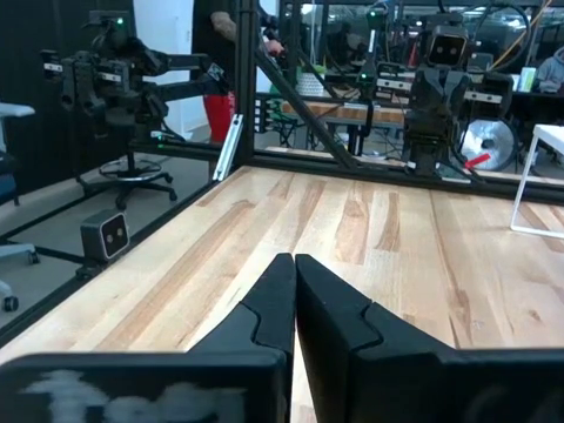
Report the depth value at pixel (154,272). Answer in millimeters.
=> 419 mm
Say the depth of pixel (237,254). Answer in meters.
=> 0.469 m
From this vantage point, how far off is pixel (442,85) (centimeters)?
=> 55.9 cm
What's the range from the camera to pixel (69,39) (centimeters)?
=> 268.9 cm
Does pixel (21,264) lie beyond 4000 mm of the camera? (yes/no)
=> no
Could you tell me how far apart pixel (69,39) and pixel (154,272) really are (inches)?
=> 117.0 in
